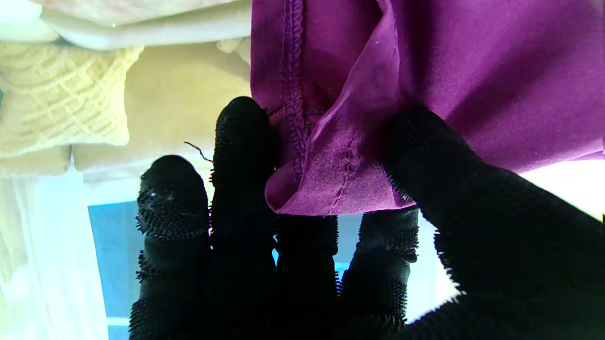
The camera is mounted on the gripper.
### Report the depth value at pixel (158, 111). Report lengths in centimetres. A rough figure will do.
approximately 42cm

### Report the depth value at pixel (417, 46). Report lengths in centimetres. A rough figure will do.
approximately 9cm

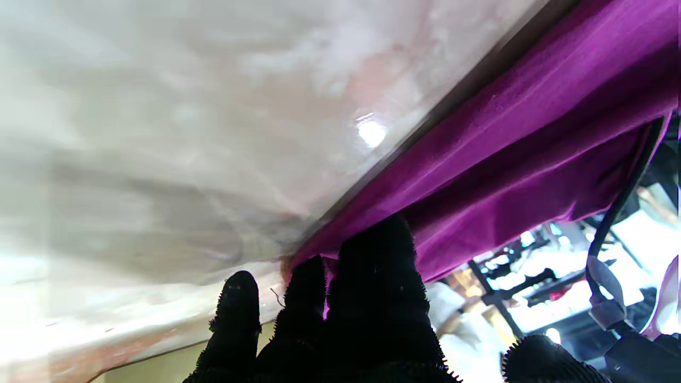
### Report the depth value at pixel (131, 345). Report lengths in centimetres. A rough figure will do.
approximately 17cm

### Report the depth value at pixel (93, 265). Report lengths in centimetres. A rough figure will do.
approximately 8cm

